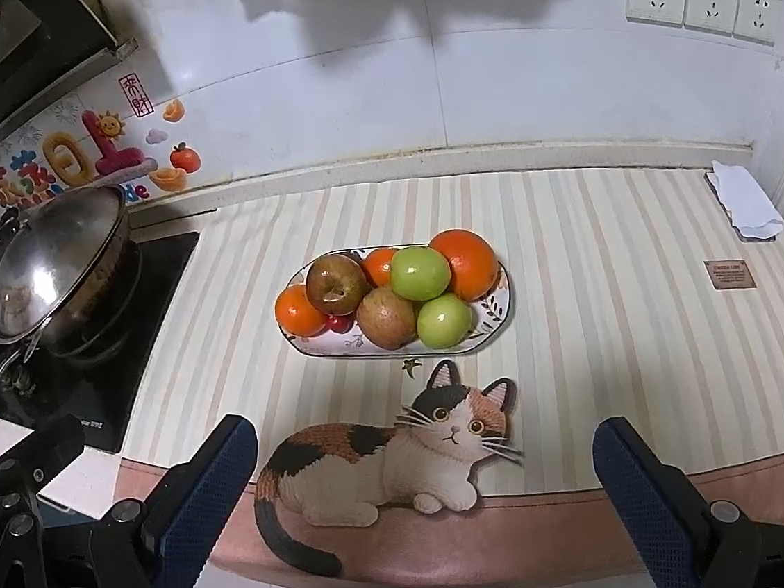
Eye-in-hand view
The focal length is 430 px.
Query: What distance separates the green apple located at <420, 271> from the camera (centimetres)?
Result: 42.3
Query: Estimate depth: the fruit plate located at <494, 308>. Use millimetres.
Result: 478
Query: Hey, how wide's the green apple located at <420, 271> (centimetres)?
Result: 5.9
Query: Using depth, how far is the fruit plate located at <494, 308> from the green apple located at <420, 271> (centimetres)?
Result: 10.6
